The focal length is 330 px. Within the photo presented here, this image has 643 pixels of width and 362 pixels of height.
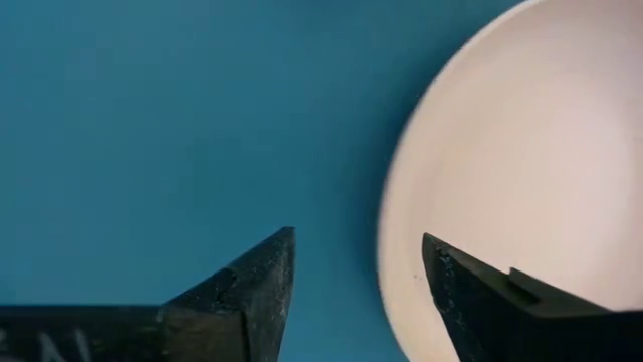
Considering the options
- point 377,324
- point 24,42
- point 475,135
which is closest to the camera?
point 24,42

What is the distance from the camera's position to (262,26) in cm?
12.6

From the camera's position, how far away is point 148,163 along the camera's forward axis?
12.5 centimetres

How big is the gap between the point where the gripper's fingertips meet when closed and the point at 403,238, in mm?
40

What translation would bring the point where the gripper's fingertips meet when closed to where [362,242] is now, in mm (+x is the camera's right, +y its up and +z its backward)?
(8, -10, -42)

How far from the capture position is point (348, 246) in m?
0.150

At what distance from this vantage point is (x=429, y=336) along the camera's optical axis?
5.86 inches

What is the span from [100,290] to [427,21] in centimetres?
17.4

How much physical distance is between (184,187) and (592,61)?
0.185 meters

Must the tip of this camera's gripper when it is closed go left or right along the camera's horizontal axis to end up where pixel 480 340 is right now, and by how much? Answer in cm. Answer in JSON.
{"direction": "right", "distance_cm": 2.5}

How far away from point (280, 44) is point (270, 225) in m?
0.074

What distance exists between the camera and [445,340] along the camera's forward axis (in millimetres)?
151

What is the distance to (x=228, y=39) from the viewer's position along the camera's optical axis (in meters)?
0.124

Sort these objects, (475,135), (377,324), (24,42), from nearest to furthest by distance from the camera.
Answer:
1. (24,42)
2. (475,135)
3. (377,324)

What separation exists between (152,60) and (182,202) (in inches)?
2.14

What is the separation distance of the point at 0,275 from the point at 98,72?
83mm

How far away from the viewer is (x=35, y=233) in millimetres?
120

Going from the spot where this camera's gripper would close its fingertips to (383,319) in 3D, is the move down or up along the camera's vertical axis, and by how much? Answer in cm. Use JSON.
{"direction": "down", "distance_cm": 5.0}

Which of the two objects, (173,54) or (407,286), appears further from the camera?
(407,286)

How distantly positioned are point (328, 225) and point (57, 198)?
0.345 ft

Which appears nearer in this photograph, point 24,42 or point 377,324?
point 24,42

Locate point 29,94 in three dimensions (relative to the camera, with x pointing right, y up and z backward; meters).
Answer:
(-0.102, 0.031, -0.112)

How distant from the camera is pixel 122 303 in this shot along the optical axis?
13.1cm

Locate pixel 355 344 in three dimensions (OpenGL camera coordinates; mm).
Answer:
(16, -80, -161)

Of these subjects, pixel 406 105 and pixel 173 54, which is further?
pixel 406 105

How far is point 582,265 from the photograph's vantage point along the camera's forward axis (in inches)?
6.50

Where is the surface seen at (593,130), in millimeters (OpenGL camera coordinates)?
(130, 25, -155)
